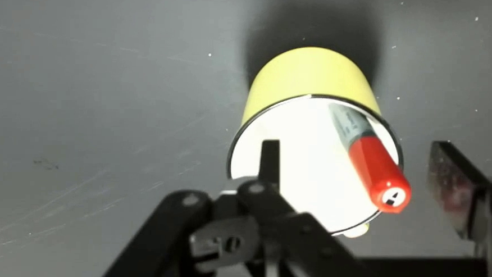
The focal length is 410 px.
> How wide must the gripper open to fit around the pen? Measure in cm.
1.7 centimetres
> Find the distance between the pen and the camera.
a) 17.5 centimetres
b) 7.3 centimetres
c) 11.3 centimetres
a
